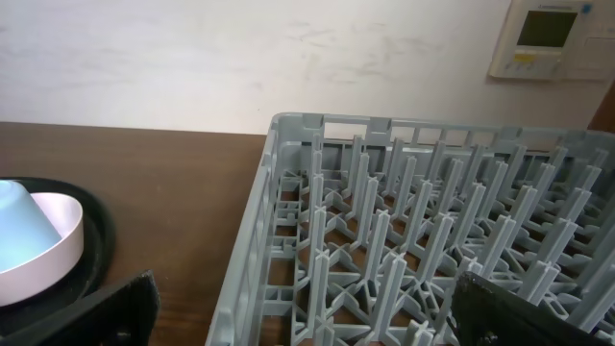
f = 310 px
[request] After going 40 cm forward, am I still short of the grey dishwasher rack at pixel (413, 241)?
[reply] Nope
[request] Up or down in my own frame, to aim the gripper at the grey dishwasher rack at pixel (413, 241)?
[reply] It's down in the gripper's frame.
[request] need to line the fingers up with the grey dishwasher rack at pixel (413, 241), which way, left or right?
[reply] The answer is right.
